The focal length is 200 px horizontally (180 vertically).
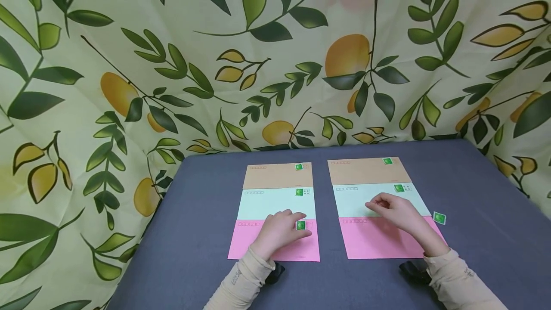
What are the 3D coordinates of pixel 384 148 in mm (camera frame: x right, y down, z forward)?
(374, -26, 678)

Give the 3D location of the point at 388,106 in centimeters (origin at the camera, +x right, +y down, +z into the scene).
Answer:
(33.1, -15.9, 58.0)

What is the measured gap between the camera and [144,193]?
0.550m

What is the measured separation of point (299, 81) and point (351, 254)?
1.574ft

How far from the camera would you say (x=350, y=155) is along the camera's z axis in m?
0.675

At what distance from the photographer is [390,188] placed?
1.840 ft

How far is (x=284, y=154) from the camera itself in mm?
733

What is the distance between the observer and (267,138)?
2.261 ft

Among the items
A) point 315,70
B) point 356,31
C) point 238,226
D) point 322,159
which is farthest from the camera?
point 322,159

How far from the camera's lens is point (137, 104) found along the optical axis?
0.562 meters

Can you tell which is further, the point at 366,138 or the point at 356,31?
the point at 366,138

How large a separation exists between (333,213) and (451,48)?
52.4 cm

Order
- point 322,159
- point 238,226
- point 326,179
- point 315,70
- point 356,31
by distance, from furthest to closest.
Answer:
1. point 322,159
2. point 326,179
3. point 238,226
4. point 315,70
5. point 356,31

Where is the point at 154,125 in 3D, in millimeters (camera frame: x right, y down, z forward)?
(-375, -103, 624)

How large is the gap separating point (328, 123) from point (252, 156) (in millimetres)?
304

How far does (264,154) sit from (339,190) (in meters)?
0.307

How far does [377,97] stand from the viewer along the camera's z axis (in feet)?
1.864

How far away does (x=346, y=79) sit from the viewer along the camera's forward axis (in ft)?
1.618

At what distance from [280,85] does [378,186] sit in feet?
1.372

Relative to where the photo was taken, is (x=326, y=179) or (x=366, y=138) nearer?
(x=326, y=179)

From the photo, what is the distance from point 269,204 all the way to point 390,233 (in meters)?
0.315

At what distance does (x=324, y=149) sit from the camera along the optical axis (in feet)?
2.349
